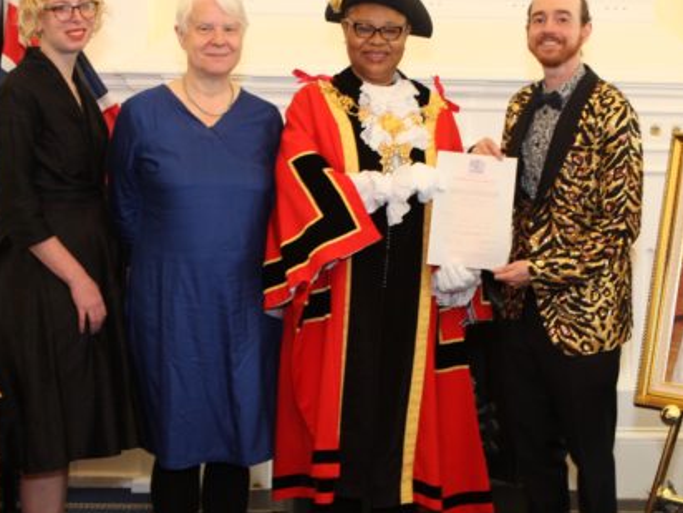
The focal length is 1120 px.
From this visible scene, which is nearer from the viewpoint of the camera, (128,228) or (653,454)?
(128,228)

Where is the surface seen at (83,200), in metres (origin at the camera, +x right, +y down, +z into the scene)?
(-0.64, -0.14, 2.83)

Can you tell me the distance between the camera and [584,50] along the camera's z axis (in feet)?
13.4

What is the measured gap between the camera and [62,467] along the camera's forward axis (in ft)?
9.41

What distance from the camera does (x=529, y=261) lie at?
278 centimetres

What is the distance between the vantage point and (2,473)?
368 centimetres

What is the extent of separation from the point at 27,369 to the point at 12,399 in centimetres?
11

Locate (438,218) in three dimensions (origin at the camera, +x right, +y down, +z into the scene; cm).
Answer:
(24, -9, 274)

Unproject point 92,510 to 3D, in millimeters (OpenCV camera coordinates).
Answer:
(-868, 886, 3933)

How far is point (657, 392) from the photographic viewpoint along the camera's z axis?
284 cm

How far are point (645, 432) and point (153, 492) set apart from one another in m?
1.94

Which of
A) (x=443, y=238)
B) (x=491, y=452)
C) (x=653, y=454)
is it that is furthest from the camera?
(x=653, y=454)

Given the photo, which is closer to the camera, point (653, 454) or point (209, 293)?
point (209, 293)

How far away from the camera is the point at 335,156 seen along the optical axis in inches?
109

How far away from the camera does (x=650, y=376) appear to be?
2853 millimetres

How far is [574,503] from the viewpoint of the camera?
12.7 ft

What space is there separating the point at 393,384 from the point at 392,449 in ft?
0.54

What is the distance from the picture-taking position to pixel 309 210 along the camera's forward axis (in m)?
2.67

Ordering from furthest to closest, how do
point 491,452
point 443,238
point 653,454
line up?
point 653,454, point 491,452, point 443,238

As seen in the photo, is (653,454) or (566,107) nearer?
(566,107)

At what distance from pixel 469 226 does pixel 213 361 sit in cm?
71

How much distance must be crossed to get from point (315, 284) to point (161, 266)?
1.24 feet

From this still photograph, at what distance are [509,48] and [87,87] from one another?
1.75 m
